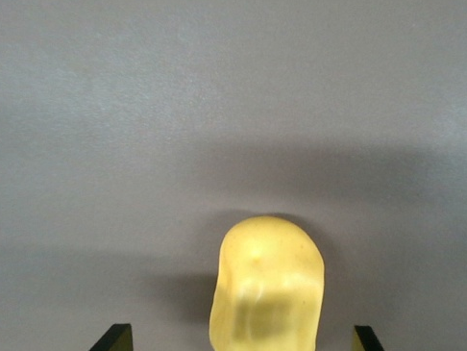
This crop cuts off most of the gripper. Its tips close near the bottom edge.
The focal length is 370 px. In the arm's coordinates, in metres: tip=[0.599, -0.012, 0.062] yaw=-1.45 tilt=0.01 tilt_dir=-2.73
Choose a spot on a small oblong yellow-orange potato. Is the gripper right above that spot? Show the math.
Small oblong yellow-orange potato: at (268, 295)
Spot straight below the gripper: (243, 342)
Gap right in the picture: about 0.012 m
Gap up in the picture: about 0.023 m
Picture right, in the arm's axes = (cos(yaw), sin(yaw)) = (cos(-1.45), sin(-1.45)) = (0.121, -0.993)
Picture up, in the arm's axes = (-sin(yaw), cos(yaw)) = (0.993, 0.121)
Move = gap right * picture right + gap up * picture up = 0.012 * (0.121, -0.993) + 0.023 * (0.993, 0.121) = (0.024, -0.009) m
Target = tip + move = (0.599, -0.012) + (0.024, -0.009) = (0.623, -0.021) m
Length of the move = sqrt(0.024^2 + (-0.009)^2) = 0.026 m
Lined up (within 0.02 m)? 0.026 >= 0.02, so no
